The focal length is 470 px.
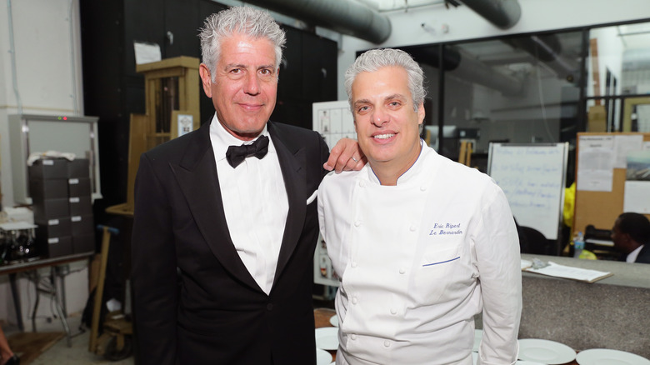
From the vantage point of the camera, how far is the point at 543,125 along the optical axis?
19.1ft

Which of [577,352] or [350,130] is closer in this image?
[577,352]

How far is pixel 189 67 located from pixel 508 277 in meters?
2.68

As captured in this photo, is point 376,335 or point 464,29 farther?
point 464,29

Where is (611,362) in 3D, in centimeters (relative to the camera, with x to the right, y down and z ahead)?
(104, 65, 171)

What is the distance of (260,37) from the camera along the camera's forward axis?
1.28 meters

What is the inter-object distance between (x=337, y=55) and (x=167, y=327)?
19.8ft

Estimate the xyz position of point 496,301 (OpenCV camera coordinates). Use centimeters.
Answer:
(45, 31, 123)

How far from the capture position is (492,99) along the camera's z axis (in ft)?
20.3

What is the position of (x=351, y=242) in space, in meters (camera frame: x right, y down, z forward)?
(0.07, 0.17, 1.34)

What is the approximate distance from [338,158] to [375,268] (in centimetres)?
36

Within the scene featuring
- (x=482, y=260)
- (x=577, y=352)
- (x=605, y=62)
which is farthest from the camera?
(x=605, y=62)

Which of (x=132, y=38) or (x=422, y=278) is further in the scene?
(x=132, y=38)

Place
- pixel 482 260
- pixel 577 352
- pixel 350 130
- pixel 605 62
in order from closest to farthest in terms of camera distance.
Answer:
pixel 482 260, pixel 577 352, pixel 350 130, pixel 605 62

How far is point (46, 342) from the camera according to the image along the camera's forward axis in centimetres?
407

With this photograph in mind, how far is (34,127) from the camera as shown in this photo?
403 centimetres

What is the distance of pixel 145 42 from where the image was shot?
4.23 m

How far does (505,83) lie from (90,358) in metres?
5.50

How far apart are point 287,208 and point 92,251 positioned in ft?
10.8

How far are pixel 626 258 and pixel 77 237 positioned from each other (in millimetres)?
4319

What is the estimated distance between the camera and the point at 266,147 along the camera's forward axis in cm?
143

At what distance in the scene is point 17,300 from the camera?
14.0ft

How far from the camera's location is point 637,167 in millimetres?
4410
